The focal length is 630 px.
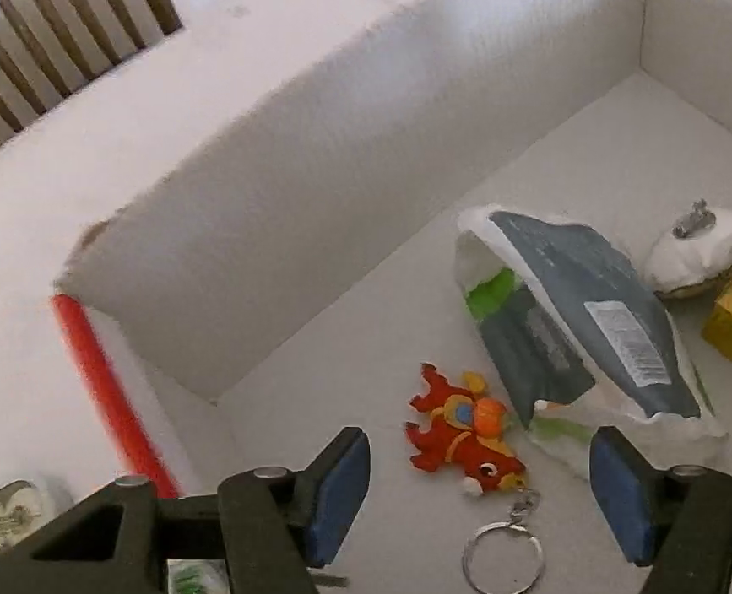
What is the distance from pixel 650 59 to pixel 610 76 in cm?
2.5

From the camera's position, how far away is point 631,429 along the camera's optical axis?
0.537ft

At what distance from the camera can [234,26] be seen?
15.96 inches

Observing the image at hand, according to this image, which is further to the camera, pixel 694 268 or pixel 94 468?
pixel 94 468

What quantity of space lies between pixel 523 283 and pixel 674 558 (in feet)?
0.458

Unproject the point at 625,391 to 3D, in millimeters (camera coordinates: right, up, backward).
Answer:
(72, -27, -165)

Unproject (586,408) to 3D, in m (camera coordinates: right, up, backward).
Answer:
(0.064, -0.033, -0.175)

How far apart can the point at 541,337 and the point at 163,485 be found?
0.123 metres

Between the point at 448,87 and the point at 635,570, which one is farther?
the point at 448,87

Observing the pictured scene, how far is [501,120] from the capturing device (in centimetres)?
26.6

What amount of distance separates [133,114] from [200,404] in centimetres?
23.0

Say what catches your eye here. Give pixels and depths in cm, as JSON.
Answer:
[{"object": "red fish keychain", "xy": [463, 429], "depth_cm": 22.6}]

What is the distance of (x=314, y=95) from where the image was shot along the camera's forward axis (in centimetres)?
20.3

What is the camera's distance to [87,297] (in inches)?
7.63

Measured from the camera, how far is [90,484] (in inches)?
10.89

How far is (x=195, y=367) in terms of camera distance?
0.821 feet

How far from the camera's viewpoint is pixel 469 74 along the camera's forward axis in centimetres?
23.7

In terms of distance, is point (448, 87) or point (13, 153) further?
point (13, 153)
